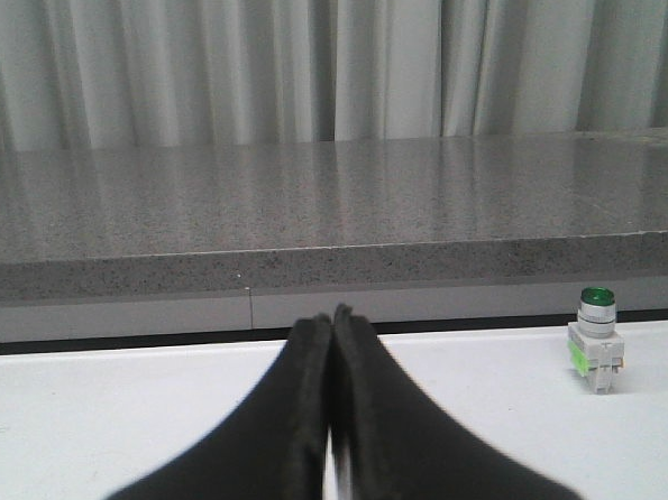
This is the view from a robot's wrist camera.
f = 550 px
Operator: Which of point x=61, y=424 and point x=589, y=496 is at the greater distance from the camera?
Robot: Point x=61, y=424.
Operator: From the camera's viewpoint, is point x=637, y=320 closer in than point x=40, y=452?
Robot: No.
Operator: Estimate how far from the lens point x=458, y=411 is. (in metres)
Robot: Approx. 0.436 m.
Operator: the depth at point x=61, y=30, in metres?
Robot: Approx. 1.049 m.
